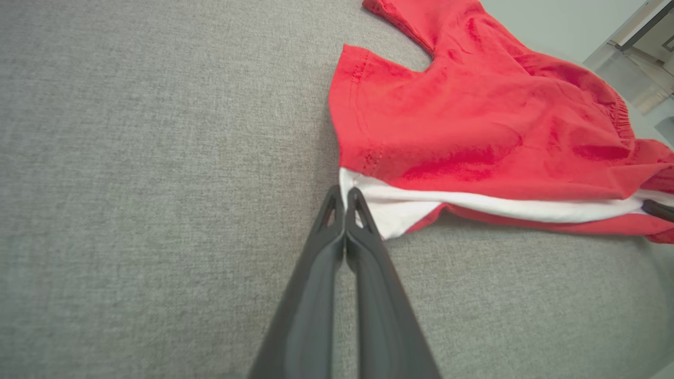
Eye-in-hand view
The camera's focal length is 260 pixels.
| distant one of the point at column 233, row 324, the red shorts at column 473, row 121 | The red shorts at column 473, row 121. |
| depth of the point at column 606, row 218 | 17.6 cm. |
| nearer item, the point at column 294, row 218 vs the point at column 437, row 224 | The point at column 294, row 218. |
| camera range to the point at column 502, row 327 | 12.5 cm. |
| distance camera to the point at column 351, row 103 | 14.2 cm. |
| the point at column 84, row 29 depth | 13.2 cm. |
| the point at column 233, row 324 → the point at column 294, row 218 length | 4.6 cm. |
| direct distance the red shorts at column 473, row 121–the point at column 351, row 103 | 8.5 cm. |
